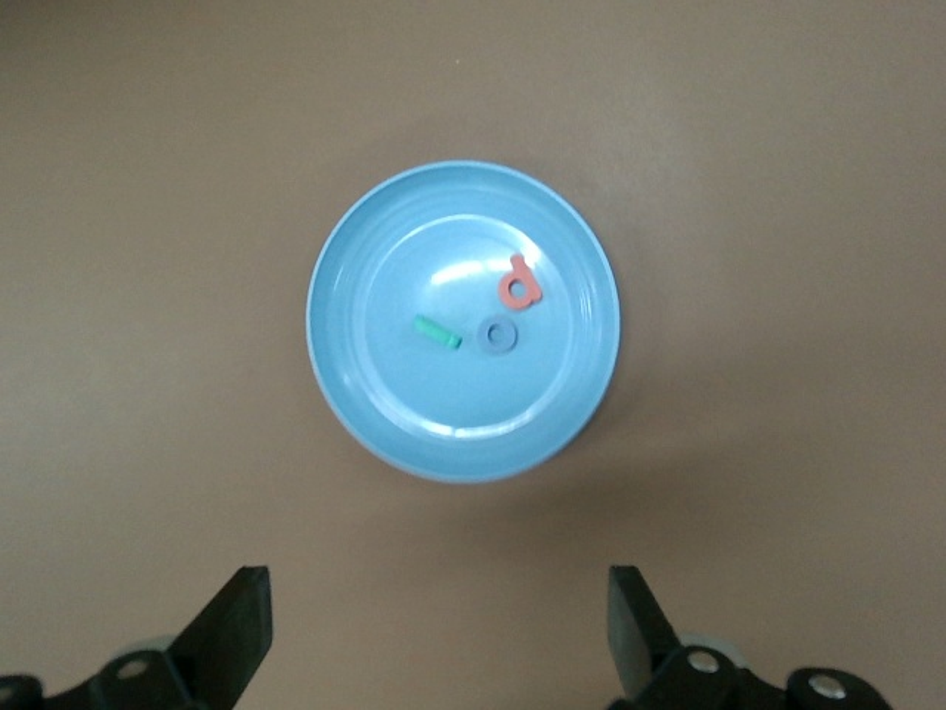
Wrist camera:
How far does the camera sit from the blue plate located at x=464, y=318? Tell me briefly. The distance from the camera to the blue plate located at x=464, y=318 is 14.7 inches.
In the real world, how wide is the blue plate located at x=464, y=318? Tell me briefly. The width across the blue plate located at x=464, y=318 works out to 7.7 inches.
